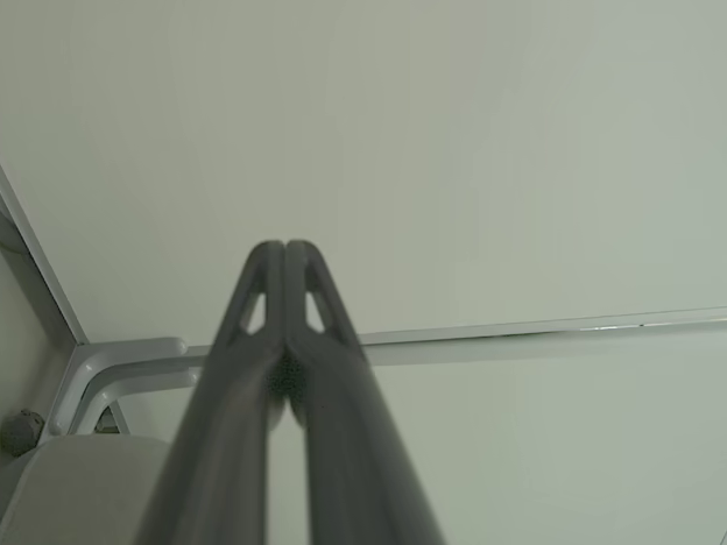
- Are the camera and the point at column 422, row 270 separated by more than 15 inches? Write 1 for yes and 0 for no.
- 1
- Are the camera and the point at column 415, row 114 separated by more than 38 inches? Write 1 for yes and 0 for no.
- 0
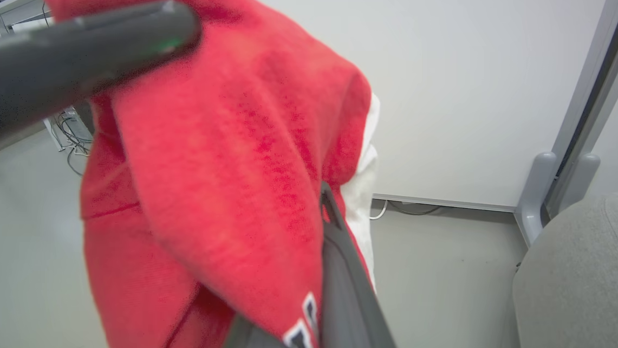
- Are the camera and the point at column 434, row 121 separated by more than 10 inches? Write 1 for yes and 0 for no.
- 1
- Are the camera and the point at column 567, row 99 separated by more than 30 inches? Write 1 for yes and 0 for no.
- 0
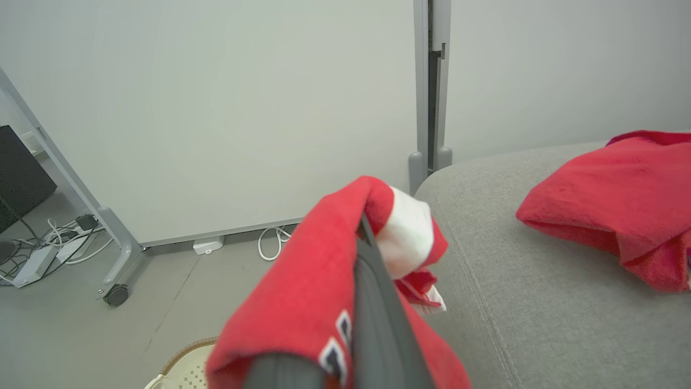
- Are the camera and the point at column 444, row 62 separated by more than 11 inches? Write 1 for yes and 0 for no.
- 1
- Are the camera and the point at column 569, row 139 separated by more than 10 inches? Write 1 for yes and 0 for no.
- 1
